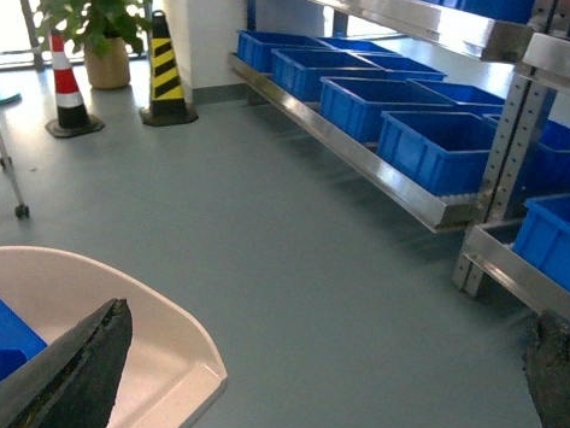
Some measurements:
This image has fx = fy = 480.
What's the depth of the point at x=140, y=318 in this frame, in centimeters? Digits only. 28.8
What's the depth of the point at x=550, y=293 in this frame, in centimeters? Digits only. 121.4
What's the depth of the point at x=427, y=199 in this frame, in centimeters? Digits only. 156.0
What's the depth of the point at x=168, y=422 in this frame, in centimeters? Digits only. 24.6
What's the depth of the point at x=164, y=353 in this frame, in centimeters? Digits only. 28.4
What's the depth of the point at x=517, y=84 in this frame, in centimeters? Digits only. 132.0
